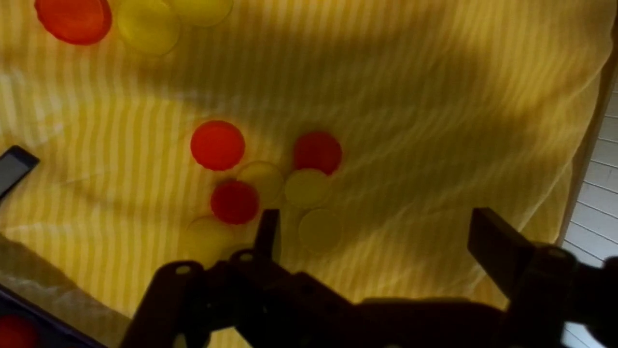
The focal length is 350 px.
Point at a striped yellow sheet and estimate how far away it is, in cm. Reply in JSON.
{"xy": [447, 83], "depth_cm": 22.2}
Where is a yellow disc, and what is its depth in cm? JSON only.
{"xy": [147, 20], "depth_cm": 18.6}
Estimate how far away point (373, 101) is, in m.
0.22
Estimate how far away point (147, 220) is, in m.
0.22
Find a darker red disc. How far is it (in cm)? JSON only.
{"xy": [318, 153], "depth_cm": 22.4}
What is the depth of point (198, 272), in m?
0.11
